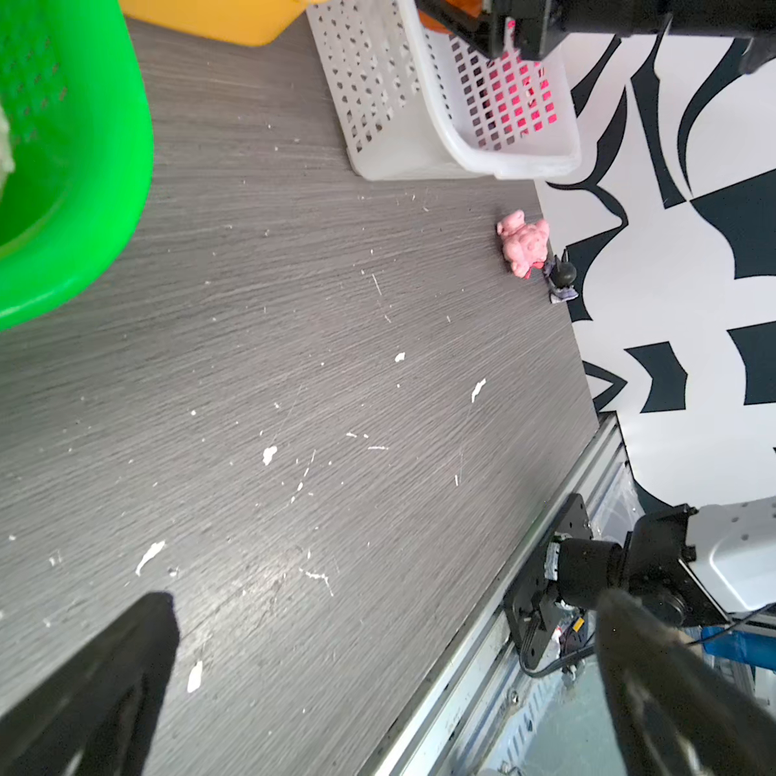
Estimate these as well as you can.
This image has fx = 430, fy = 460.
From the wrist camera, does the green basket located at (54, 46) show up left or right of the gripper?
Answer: Left.
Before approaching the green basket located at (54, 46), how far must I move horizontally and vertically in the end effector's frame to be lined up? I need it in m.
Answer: Left by 0.096 m / up by 0.111 m.
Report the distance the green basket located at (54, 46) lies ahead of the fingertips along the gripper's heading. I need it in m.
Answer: 0.095 m.
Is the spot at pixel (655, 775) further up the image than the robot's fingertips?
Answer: No.
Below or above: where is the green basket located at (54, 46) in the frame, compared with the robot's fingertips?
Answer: Above.
